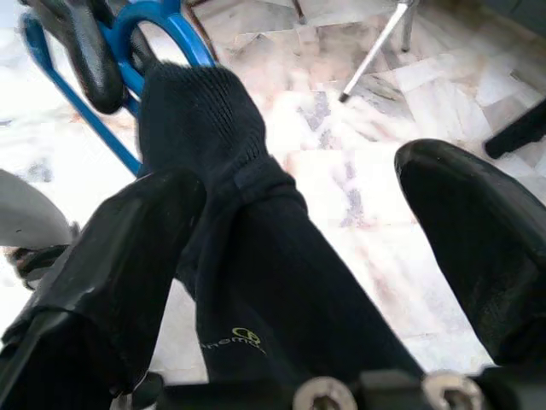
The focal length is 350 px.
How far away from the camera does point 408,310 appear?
0.919 m

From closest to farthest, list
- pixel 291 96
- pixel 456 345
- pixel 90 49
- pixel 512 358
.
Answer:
pixel 512 358, pixel 90 49, pixel 456 345, pixel 291 96

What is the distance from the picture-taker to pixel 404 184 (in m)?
0.100

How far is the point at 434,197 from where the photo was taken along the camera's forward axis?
0.085 m

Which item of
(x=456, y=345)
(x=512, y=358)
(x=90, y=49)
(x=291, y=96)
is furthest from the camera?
(x=291, y=96)

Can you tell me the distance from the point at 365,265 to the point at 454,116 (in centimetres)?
70.1

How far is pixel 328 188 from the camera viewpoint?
41.50 inches

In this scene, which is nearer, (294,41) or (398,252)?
(398,252)

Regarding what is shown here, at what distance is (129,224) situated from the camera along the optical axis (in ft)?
0.208

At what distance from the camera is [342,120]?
1.183 meters

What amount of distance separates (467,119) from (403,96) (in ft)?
0.796

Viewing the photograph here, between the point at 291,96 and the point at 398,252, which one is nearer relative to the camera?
the point at 398,252

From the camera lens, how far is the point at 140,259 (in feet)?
0.211

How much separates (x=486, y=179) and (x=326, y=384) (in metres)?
0.051

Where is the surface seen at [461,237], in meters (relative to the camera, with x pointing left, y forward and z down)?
(-0.041, 0.076, 0.008)

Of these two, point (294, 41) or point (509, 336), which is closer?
point (509, 336)

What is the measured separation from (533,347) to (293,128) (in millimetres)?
1111

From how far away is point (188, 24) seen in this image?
0.121 meters

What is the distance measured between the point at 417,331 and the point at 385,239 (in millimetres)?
257

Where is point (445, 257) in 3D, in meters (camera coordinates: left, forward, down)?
(-0.041, 0.082, 0.013)

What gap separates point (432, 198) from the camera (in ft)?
0.283

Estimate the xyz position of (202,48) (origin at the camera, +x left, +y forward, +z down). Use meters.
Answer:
(0.024, 0.119, -0.053)

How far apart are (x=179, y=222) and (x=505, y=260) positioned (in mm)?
67
